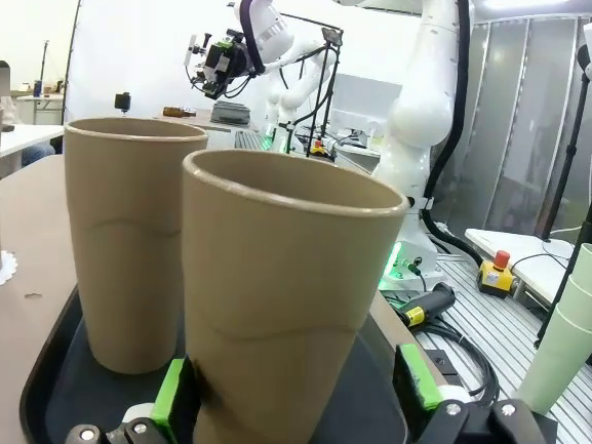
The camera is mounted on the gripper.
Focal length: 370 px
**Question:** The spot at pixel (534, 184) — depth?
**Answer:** 2538 mm

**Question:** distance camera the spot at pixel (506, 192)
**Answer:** 2803 mm

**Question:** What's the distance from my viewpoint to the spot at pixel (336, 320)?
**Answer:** 117 mm

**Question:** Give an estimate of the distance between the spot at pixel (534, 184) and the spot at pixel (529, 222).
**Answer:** 306 mm

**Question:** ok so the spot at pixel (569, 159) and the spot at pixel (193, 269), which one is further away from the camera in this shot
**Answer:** the spot at pixel (569, 159)

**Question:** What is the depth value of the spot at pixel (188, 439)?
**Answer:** 108 mm

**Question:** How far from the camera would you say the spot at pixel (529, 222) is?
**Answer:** 2565 mm

